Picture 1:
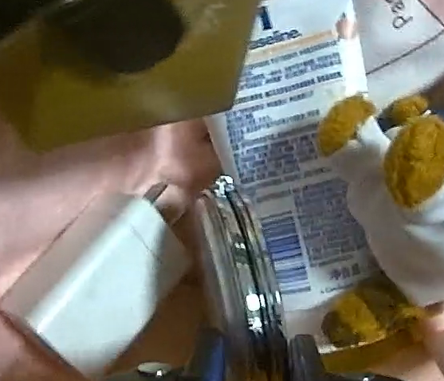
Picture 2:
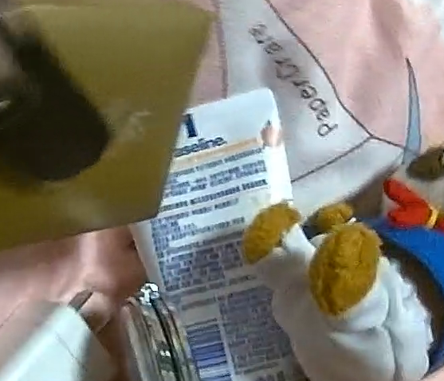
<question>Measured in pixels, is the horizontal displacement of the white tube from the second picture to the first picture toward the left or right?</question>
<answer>right</answer>
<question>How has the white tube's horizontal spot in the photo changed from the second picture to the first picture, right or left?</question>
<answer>right</answer>
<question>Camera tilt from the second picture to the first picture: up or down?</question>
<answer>down</answer>
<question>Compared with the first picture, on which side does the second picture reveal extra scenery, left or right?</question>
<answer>right</answer>
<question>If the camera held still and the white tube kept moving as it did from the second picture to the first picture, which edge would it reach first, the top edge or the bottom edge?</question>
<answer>the top edge</answer>
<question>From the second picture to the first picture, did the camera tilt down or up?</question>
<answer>down</answer>
